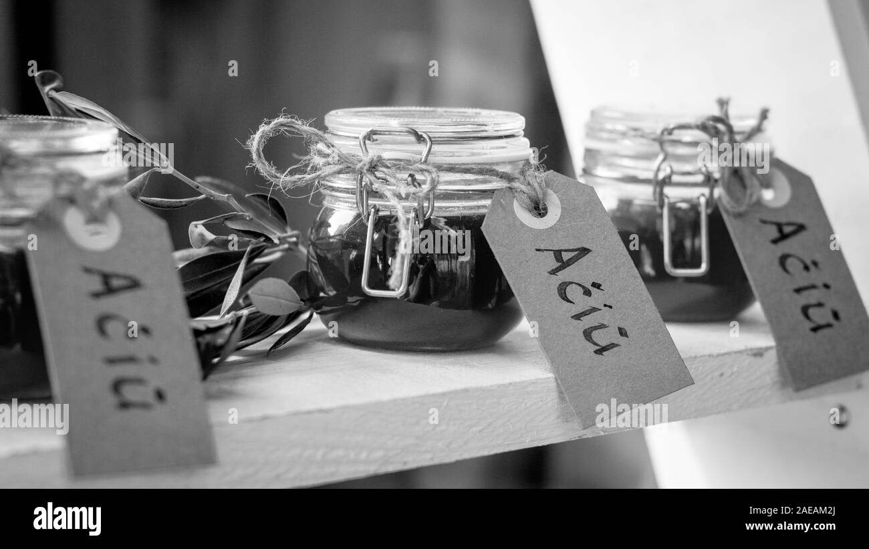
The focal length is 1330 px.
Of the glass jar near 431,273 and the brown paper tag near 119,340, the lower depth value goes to the brown paper tag.
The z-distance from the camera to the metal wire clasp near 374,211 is 48.5 centimeters.
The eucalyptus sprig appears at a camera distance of 51.2 centimeters.
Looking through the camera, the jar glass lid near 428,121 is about 49.4 centimeters away.
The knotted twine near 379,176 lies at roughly 48.7 centimeters from the camera.
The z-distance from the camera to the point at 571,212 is 49.3 centimeters.
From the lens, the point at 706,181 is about 54.2 centimeters away.
